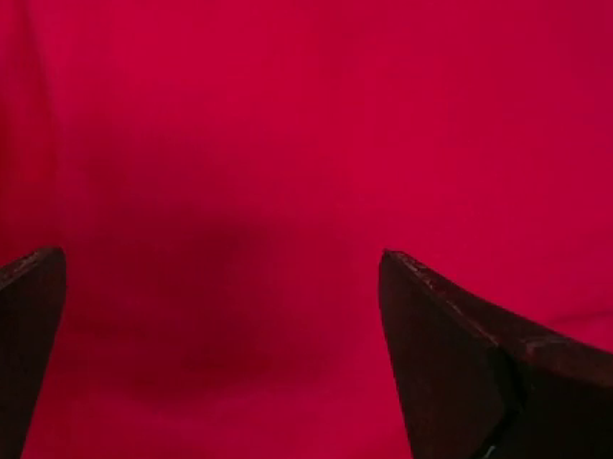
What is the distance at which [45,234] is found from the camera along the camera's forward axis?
0.212 metres

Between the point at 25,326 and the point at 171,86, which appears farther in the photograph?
the point at 171,86

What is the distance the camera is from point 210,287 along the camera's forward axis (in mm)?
233

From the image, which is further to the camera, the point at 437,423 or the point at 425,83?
the point at 425,83

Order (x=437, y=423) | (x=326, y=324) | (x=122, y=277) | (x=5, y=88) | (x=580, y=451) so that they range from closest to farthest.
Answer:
(x=580, y=451), (x=437, y=423), (x=5, y=88), (x=122, y=277), (x=326, y=324)

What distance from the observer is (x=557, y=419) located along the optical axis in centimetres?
7.0

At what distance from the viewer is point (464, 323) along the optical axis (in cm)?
9.8

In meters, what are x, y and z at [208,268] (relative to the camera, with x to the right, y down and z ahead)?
(-0.040, 0.016, 0.230)

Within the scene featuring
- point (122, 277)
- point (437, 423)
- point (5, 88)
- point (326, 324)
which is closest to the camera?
point (437, 423)

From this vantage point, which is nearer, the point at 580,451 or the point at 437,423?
the point at 580,451

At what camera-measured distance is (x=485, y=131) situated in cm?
24.6

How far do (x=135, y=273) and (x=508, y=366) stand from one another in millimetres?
170

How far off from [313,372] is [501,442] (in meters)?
0.178

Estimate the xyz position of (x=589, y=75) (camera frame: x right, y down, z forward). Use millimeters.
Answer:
(120, -66, 251)

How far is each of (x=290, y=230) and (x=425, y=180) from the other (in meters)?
0.062

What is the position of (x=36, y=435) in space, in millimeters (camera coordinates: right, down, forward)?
(-116, 89, 234)

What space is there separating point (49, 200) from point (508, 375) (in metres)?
0.183

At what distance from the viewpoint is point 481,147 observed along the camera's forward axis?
24.8 cm

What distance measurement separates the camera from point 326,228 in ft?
0.786

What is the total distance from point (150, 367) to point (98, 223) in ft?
0.218

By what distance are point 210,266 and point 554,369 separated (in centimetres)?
16.9

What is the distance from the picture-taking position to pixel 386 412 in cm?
27.5

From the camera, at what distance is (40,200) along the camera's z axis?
0.685 feet
